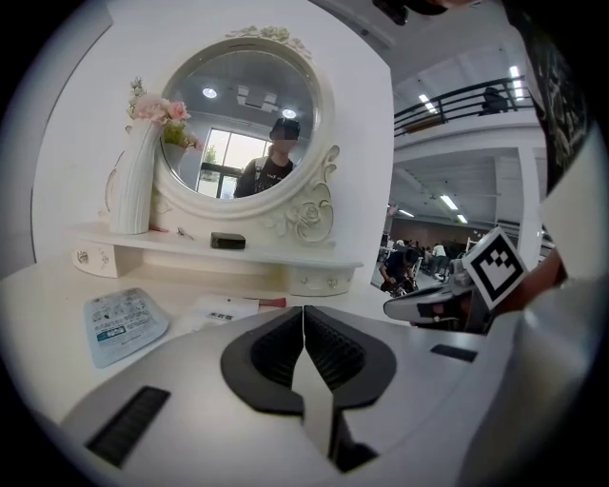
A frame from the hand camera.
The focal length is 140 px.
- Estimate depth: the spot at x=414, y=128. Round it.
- Roughly 2.1 metres from the viewpoint.
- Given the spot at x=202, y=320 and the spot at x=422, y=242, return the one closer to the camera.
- The spot at x=202, y=320 is closest.
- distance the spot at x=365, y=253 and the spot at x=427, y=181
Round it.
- It's about 3.9 metres.
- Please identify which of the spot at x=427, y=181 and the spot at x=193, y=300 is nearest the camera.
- It looks like the spot at x=193, y=300 is nearer.
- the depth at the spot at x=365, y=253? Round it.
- Its depth is about 0.6 metres.
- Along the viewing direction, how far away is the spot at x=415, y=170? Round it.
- Somewhere near 2.5 metres.
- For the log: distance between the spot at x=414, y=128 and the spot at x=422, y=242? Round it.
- Estimated: 3.6 metres.
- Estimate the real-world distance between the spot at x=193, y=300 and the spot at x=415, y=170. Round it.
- approx 3.9 metres
